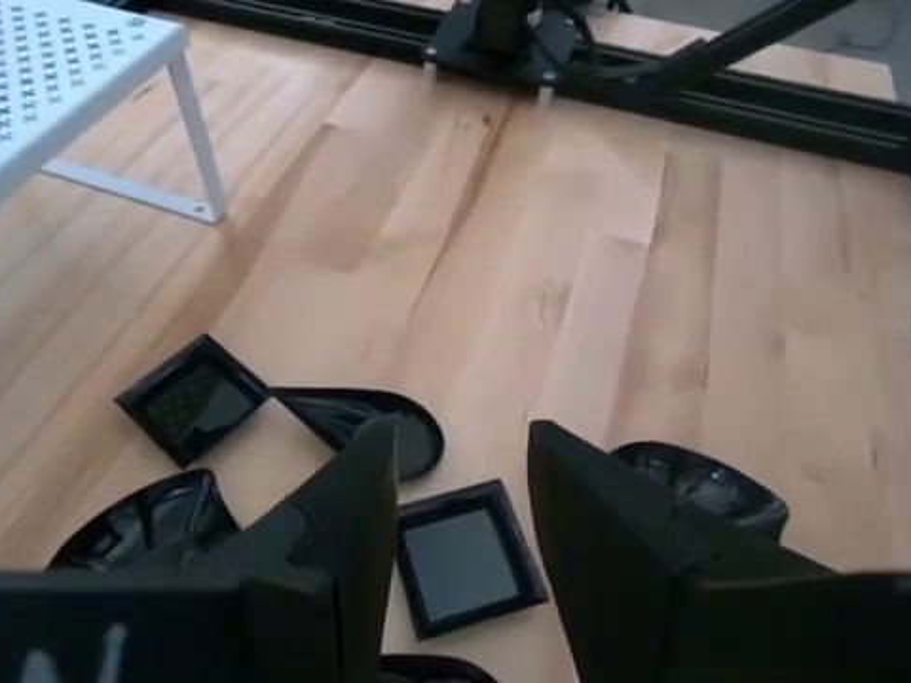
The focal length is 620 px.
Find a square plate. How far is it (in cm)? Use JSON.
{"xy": [460, 556], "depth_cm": 29.8}
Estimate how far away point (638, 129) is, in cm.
53.7
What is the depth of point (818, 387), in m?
0.374
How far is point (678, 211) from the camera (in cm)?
47.2
